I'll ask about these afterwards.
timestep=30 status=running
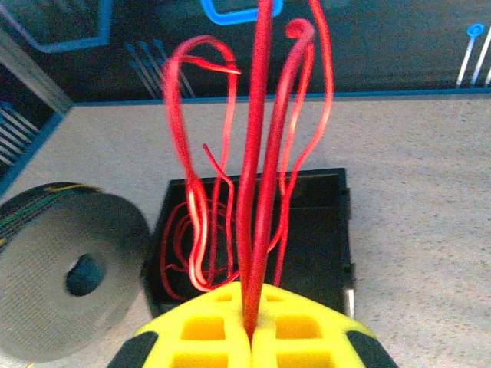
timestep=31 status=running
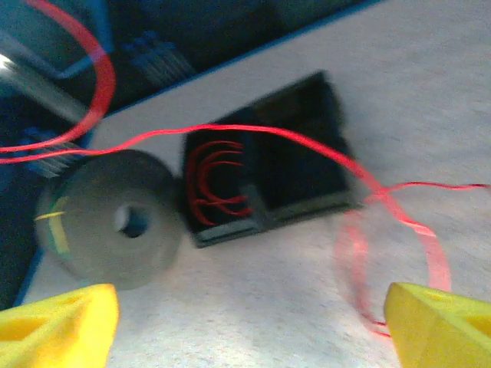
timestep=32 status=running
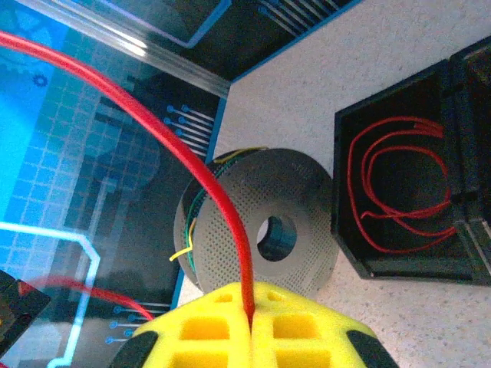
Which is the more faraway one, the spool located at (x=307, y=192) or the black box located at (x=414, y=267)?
The spool
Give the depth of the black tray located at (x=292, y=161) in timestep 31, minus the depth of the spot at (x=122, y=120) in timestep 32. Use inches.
-12.4 in
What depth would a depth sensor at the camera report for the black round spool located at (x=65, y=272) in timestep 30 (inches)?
13.0 in
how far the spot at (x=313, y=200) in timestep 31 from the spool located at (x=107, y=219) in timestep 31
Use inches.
10.5 in
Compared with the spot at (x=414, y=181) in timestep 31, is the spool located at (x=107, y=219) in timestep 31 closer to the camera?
No
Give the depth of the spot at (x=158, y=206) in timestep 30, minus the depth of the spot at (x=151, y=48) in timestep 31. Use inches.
-6.7 in
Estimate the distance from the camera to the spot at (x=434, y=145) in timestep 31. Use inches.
13.6 in
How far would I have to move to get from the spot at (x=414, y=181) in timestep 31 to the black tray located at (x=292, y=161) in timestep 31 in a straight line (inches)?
6.5 in
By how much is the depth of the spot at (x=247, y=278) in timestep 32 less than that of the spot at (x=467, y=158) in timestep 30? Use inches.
12.9 in
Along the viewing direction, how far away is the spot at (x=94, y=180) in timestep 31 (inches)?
14.9 in
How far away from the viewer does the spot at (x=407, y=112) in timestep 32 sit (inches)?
11.9 in
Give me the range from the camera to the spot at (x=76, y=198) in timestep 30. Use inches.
12.7 in
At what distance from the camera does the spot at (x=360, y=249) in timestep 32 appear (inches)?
11.9 in
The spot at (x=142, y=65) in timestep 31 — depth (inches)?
29.1 in
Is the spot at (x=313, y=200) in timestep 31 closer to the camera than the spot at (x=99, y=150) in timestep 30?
Yes
